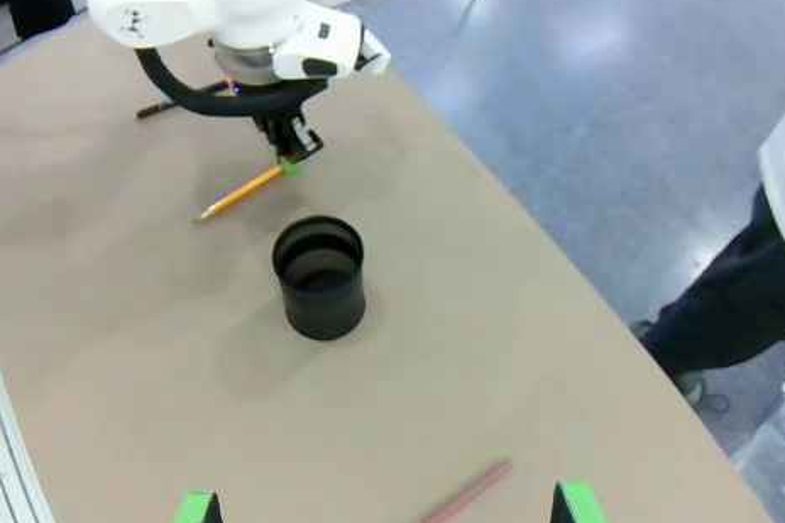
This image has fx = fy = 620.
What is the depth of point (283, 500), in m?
0.542
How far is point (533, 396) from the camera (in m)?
0.584
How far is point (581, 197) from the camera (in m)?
1.849
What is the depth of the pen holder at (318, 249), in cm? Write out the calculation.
Real size: about 11.8 cm
Edges: (316, 217), (320, 339)
Size in the image = sqrt((320 - 316)^2 + (339 - 217)^2) = 122 px
Depth = focal length * real size / size in the image = 620 * 11.8 / 122 = 60.0 cm
